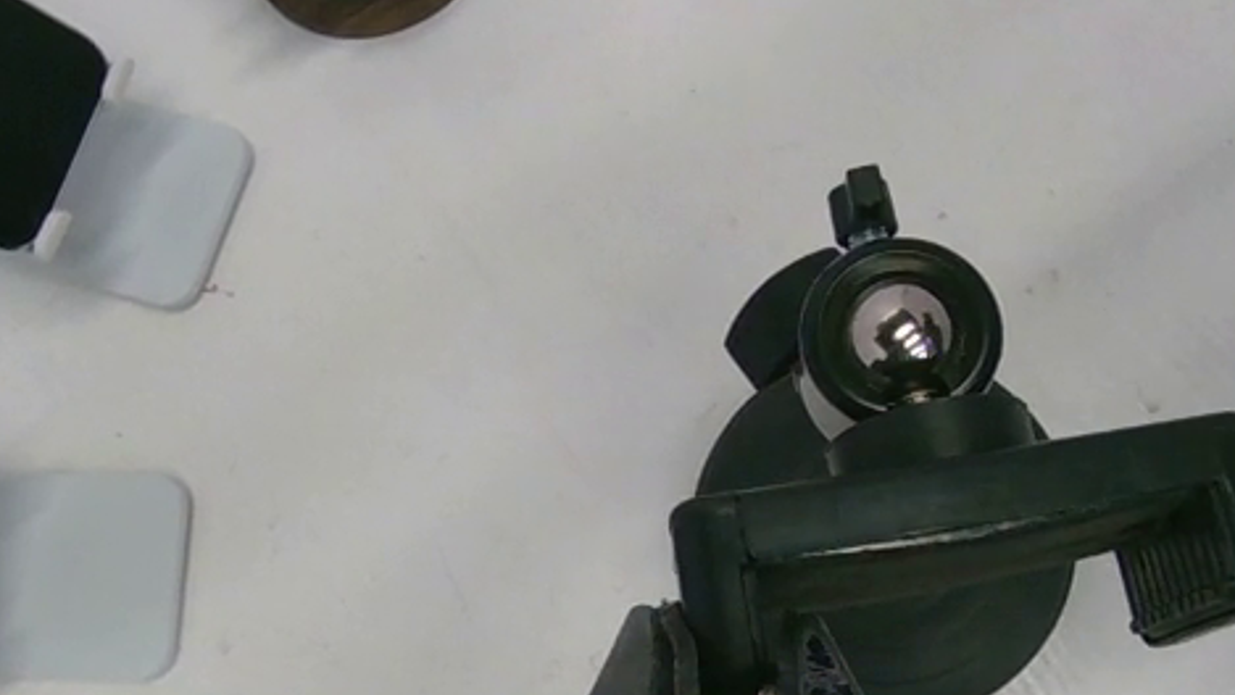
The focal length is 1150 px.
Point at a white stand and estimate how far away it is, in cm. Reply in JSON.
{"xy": [69, 540], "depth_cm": 37.0}
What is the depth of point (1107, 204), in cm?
35.5
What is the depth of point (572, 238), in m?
0.372
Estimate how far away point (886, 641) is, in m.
0.320
